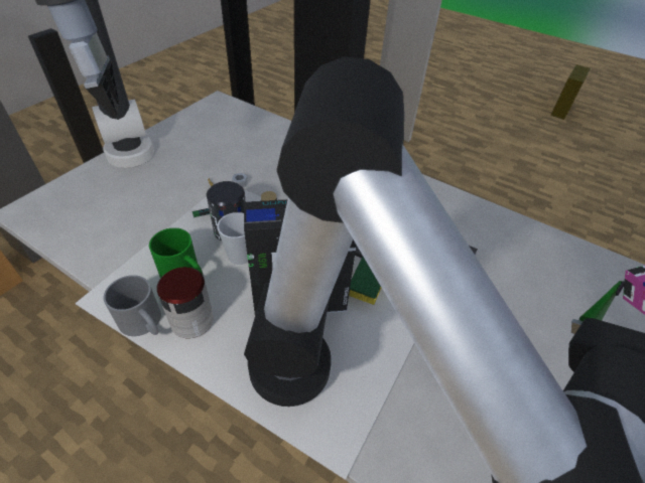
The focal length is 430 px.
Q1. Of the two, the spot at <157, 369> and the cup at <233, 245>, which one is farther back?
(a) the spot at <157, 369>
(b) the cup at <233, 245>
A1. a

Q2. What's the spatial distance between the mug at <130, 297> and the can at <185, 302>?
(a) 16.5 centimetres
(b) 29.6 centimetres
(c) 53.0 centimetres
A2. a

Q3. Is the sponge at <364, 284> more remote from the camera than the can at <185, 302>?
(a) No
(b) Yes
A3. b

